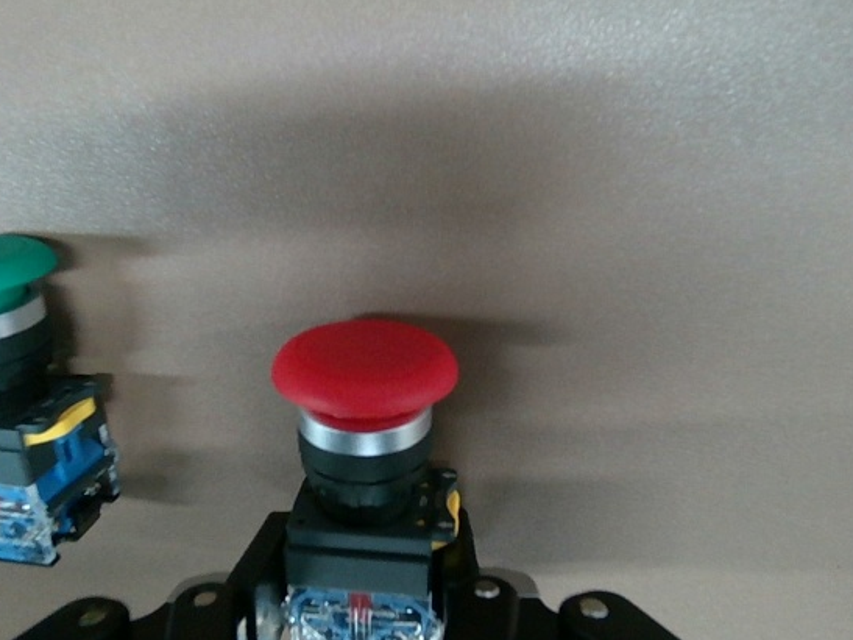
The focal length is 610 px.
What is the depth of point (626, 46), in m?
0.12
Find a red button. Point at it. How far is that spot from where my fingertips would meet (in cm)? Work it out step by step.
Where the fingertips would meet: at (364, 540), depth ≈ 16.4 cm
Red button: at (364, 373), depth ≈ 12.5 cm
Forward = object depth − fingertip depth = 12.5 − 16.4 = -3.9 cm
Right of the fingertips ≈ 0.2 cm
Down from the fingertips ≈ -4.9 cm
Straight-line distance = √(forward² + right² + down²) = √((-3.9)² + 0.2² + (-4.9)²) = 6.3 cm
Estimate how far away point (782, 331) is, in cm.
13.5
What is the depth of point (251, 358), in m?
0.16
